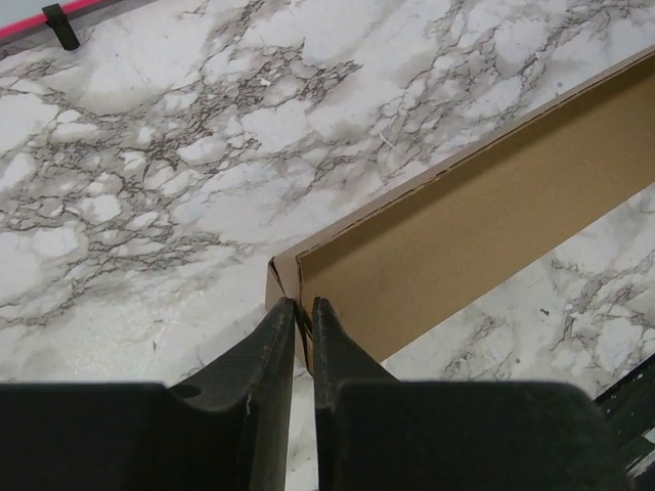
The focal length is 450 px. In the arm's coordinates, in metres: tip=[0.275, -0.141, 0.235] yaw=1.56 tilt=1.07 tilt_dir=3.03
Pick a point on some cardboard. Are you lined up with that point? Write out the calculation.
Cardboard: at (422, 251)
Spot straight below the gripper: (267, 323)
Gap right in the picture ≈ 0.059 m
Gap up in the picture ≈ 0.028 m
Picture right, in the arm's axes = (cos(yaw), sin(yaw)) = (cos(1.56), sin(1.56)) = (0.011, 1.000)
Picture up, in the arm's axes = (-sin(yaw), cos(yaw)) = (-1.000, 0.011)
Move = gap right × picture right + gap up × picture up = 0.059 × (0.011, 1.000) + 0.028 × (-1.000, 0.011) = (-0.027, 0.059) m
Goal = tip + move = (0.275, -0.141) + (-0.027, 0.059) = (0.248, -0.082) m
Length of the move = √((-0.027)² + 0.059²) = 0.065 m
Lined up (within 0.02 m)? 0.065 ≥ 0.02, so no
